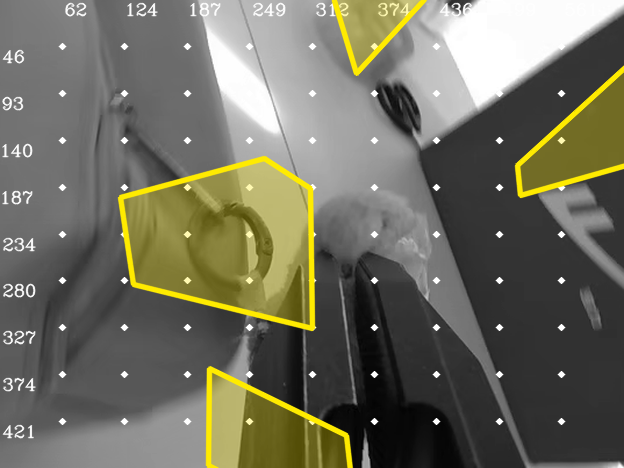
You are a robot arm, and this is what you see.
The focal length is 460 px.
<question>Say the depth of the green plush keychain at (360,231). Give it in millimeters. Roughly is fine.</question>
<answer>around 95 millimeters</answer>
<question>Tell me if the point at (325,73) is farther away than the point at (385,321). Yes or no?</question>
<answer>yes</answer>
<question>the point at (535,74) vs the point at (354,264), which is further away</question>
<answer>the point at (535,74)</answer>
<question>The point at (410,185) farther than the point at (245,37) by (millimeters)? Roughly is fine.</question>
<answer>around 76 millimeters</answer>
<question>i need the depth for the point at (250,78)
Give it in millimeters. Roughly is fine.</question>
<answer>around 365 millimeters</answer>
